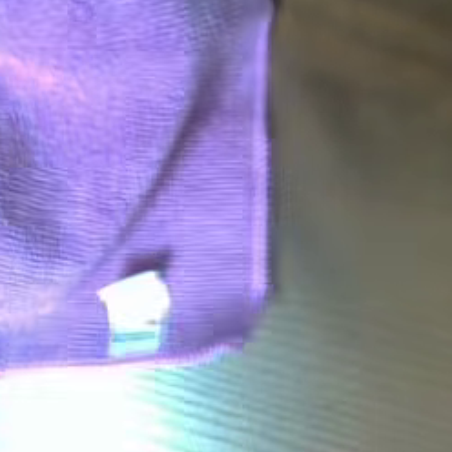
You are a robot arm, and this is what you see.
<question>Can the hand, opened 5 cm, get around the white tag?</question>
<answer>Yes</answer>
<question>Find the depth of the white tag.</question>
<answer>Roughly 22.1 cm</answer>
